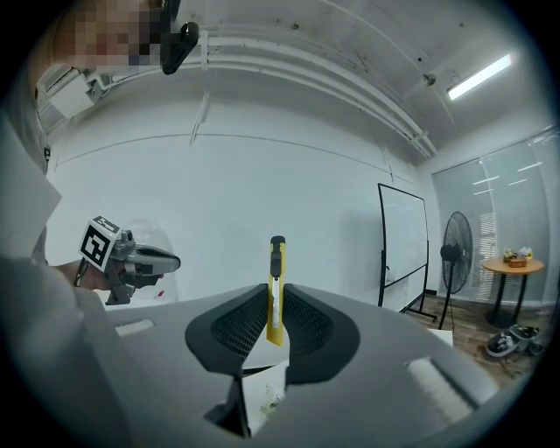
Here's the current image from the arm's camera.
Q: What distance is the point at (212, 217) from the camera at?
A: 87.9 centimetres.
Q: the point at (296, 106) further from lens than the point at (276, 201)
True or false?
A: True.
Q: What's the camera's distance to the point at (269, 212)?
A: 99.4 centimetres.
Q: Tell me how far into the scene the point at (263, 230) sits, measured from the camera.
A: 96.6 centimetres.
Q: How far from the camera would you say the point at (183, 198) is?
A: 83.4 centimetres.
